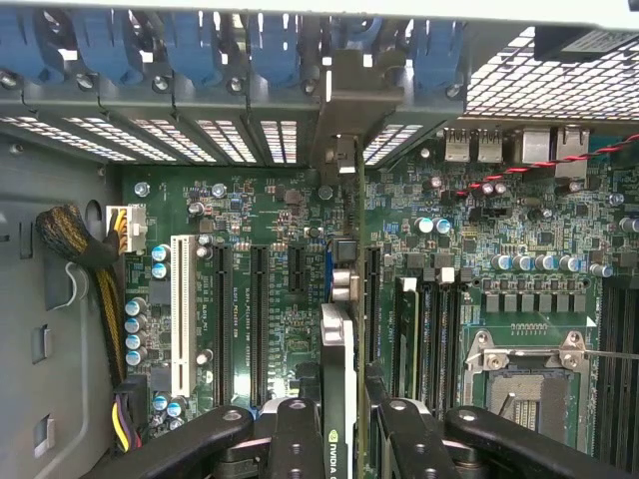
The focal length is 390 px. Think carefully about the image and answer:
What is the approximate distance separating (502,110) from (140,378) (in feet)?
0.757

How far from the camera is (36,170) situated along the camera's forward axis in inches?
6.09

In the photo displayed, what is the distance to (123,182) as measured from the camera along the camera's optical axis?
0.217 metres

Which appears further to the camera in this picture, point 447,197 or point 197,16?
point 447,197

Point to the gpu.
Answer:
(337, 344)

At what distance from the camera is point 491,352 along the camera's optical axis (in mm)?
227

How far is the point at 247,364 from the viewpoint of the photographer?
0.733 feet

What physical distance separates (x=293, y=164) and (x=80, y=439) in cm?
17.2

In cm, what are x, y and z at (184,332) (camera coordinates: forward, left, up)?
(21.0, 7.2, -4.8)

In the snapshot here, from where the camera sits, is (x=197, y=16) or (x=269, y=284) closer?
(x=197, y=16)

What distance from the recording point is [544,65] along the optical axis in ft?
0.426

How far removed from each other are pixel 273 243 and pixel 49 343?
0.113 metres

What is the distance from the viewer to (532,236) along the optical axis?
229 mm

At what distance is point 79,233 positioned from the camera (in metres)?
0.149

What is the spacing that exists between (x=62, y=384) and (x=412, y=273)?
0.182 meters

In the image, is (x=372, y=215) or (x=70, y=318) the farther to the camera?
(x=372, y=215)

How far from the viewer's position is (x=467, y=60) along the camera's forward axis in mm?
112

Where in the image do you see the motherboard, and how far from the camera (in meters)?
[269,210], 0.221 meters

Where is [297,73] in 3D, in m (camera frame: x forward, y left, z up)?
(0.104, 0.006, 0.045)
